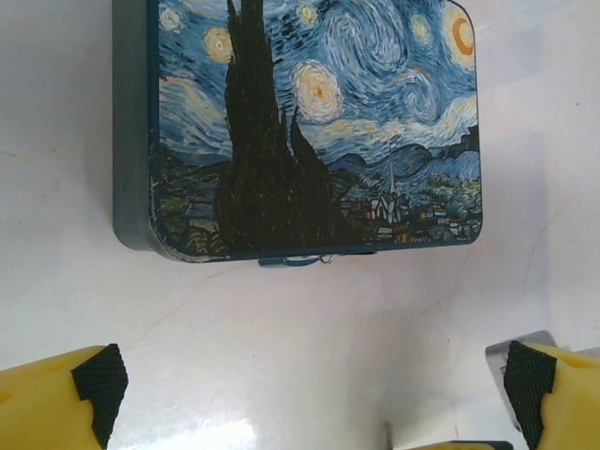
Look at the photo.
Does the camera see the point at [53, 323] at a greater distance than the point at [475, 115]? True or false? false
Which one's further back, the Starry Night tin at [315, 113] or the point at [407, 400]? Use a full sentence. From the camera's viewpoint, the farther of the Starry Night tin at [315, 113] and the point at [407, 400] is the point at [407, 400].
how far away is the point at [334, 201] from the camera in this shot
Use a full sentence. The range from the camera to the point at [334, 201] is 14.7 centimetres.
